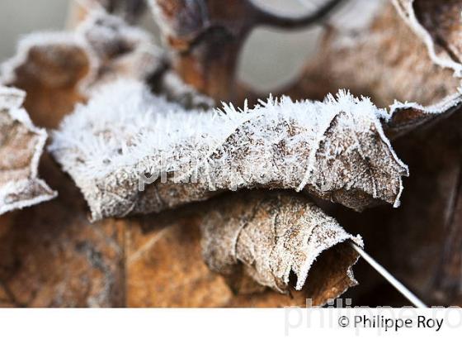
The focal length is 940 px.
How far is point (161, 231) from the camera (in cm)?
20.4
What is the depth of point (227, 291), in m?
0.199
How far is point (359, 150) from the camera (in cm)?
16.3
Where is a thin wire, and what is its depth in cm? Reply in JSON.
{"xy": [389, 277], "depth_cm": 16.3}
